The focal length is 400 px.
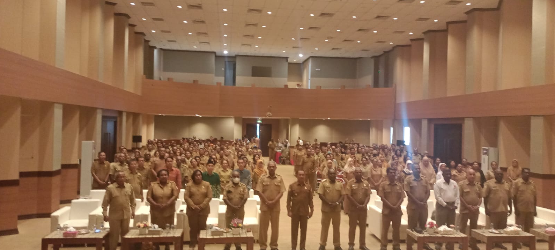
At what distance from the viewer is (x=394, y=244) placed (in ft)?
24.7

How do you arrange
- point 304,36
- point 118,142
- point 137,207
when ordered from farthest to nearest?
point 304,36 > point 118,142 > point 137,207

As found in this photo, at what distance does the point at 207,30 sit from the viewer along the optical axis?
20597 millimetres

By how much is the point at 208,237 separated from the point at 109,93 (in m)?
10.4

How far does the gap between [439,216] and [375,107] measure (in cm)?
1705

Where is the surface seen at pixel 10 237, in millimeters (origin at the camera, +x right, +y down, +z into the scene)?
(-5523, 2325, 8318)

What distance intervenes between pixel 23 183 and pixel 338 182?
303 inches

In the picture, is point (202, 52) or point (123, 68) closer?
point (123, 68)

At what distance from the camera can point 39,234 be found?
8536mm

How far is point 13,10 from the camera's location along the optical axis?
28.5ft

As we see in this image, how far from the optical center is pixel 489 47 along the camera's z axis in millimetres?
15274

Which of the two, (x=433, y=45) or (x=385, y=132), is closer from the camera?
(x=433, y=45)

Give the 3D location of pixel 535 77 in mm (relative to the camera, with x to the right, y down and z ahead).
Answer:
(7567, -1389, 11767)

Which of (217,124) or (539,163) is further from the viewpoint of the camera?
(217,124)

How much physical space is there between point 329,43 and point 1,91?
18.2 metres

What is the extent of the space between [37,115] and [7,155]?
1.58 metres

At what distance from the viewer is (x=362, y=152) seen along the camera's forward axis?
16591mm

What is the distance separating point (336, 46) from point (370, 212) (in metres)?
16.6

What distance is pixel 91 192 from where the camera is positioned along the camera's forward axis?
30.1 ft

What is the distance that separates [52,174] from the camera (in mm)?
10130

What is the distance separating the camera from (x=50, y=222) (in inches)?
353

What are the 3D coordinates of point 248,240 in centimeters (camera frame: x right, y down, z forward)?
(-45, 182, 634)

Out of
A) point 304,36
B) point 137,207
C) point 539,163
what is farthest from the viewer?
point 304,36
